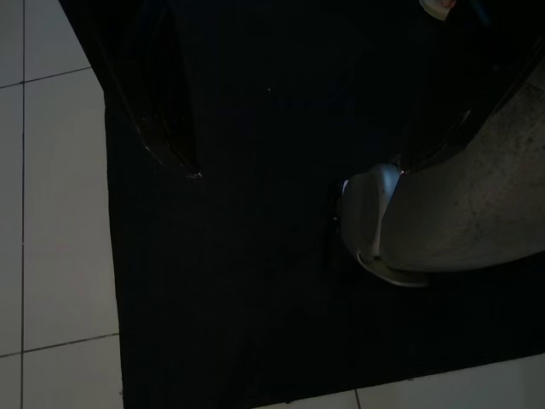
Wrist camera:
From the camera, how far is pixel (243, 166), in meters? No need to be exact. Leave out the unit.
0.52
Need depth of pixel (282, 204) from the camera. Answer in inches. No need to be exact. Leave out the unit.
20
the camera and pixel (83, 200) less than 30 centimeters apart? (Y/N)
N
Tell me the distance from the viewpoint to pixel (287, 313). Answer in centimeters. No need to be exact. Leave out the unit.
46
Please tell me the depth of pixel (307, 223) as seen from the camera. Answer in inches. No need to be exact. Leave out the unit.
19
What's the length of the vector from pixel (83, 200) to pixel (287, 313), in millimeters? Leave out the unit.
378
